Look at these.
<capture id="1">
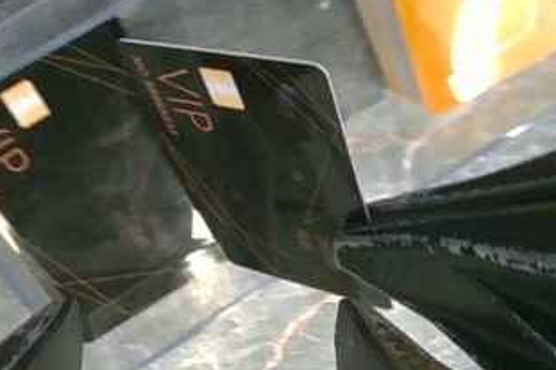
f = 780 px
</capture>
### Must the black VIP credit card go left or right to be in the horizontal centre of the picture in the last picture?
Right.

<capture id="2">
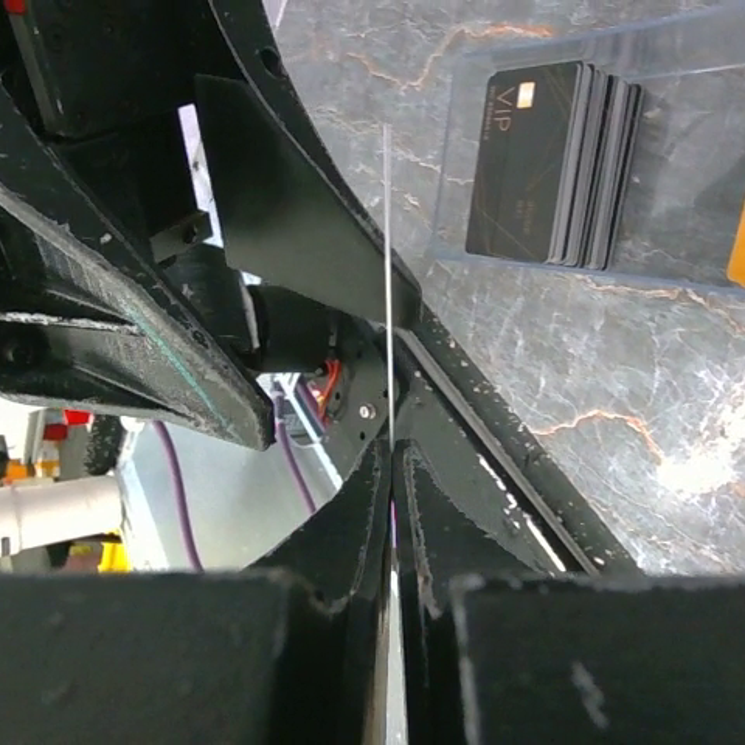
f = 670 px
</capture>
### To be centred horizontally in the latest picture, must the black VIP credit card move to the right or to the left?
Left.

